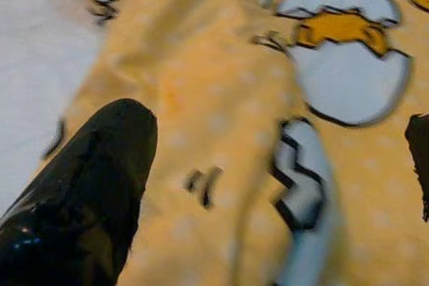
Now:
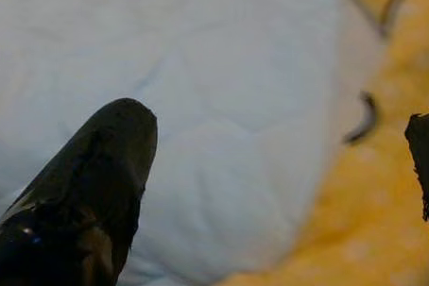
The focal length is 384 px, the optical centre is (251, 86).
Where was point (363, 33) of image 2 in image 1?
hidden
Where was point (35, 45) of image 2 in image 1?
out of view
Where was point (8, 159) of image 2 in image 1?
out of view
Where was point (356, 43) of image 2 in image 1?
hidden
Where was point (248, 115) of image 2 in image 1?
out of view
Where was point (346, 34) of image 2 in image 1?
hidden
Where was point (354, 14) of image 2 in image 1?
hidden
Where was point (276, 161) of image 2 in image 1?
out of view
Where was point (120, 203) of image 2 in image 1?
on the gripper
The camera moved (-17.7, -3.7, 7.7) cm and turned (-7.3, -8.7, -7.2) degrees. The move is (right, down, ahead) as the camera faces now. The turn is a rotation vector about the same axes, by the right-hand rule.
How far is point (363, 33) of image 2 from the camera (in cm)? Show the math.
In image 1: hidden, so can't triangulate
Estimated depth ≈ 32.8 cm
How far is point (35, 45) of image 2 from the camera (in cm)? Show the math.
In image 1: out of view, so can't triangulate
Estimated depth ≈ 35.2 cm
